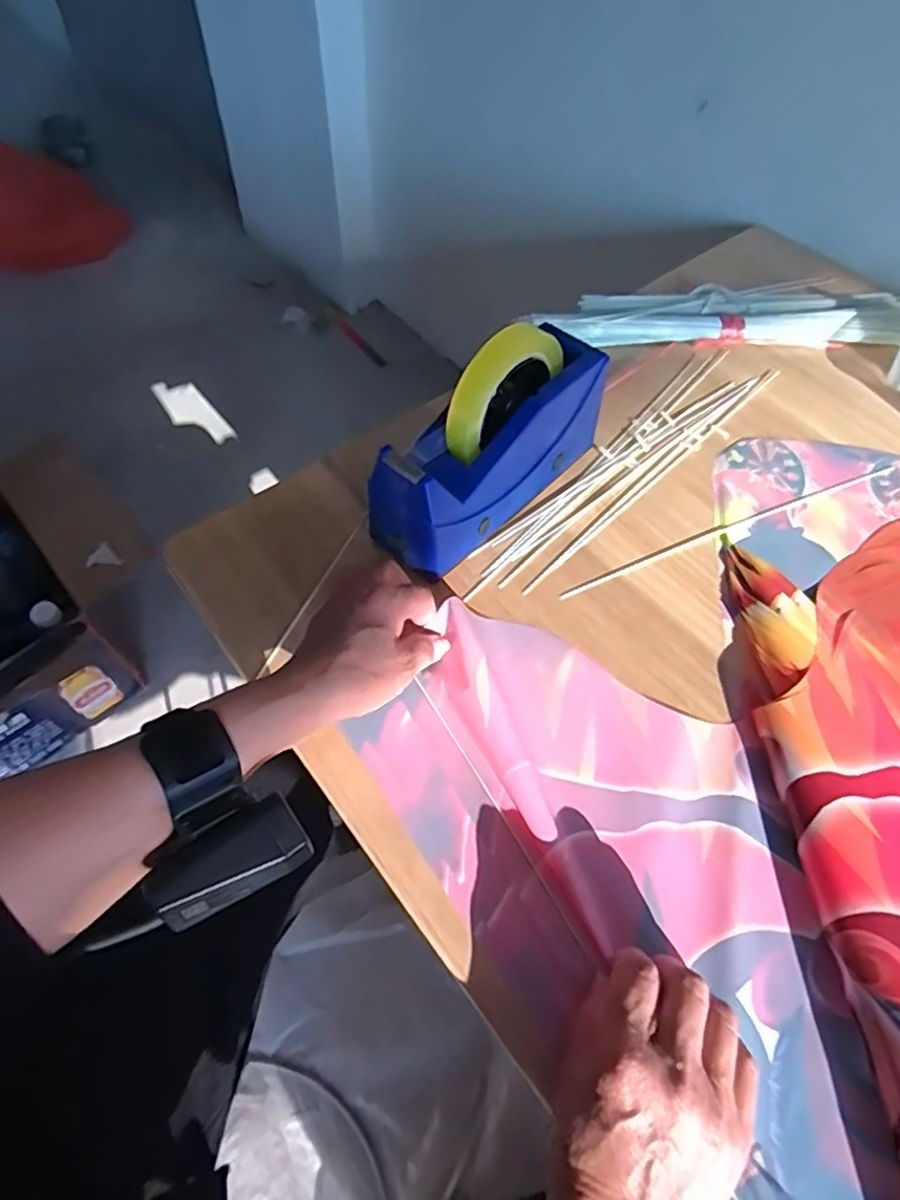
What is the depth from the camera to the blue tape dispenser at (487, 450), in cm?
47.3
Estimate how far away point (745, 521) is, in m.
0.516
